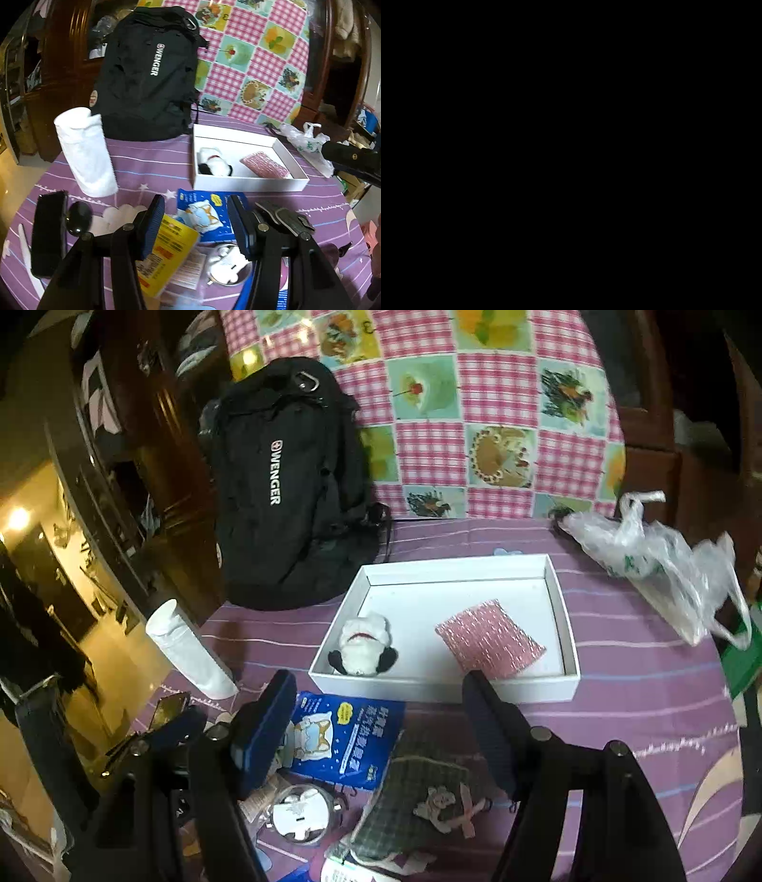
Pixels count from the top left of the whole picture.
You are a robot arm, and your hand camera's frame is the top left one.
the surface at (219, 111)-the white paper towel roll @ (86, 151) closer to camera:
white paper towel roll @ (86, 151)
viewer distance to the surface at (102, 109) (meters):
0.317
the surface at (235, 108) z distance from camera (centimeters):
56.1
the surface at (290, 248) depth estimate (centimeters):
5.4
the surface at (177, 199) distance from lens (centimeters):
24.3
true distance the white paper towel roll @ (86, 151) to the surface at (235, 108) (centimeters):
53.4
